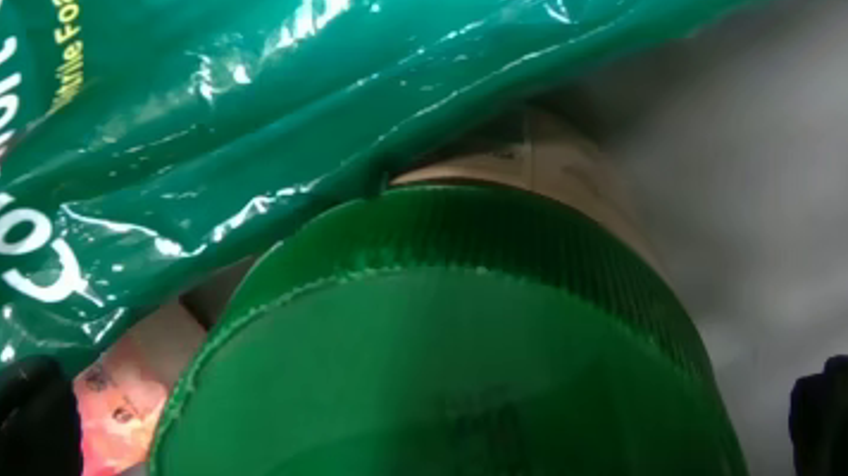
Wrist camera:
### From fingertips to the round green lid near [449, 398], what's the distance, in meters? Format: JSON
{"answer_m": 0.021}

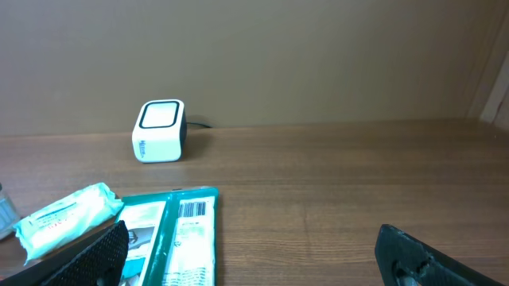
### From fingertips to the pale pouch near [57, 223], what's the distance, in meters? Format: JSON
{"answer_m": 0.337}

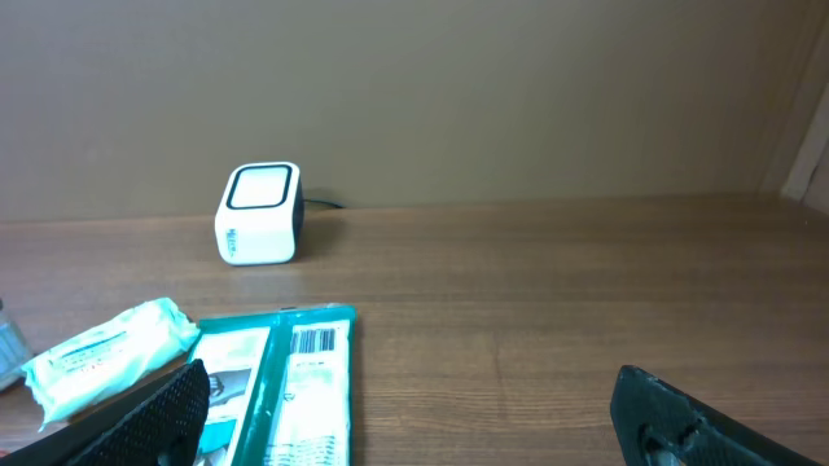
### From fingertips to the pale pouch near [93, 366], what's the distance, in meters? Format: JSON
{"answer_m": 0.336}

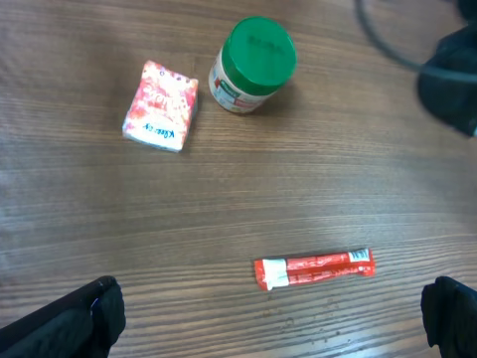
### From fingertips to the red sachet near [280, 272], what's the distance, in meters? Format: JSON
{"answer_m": 0.262}

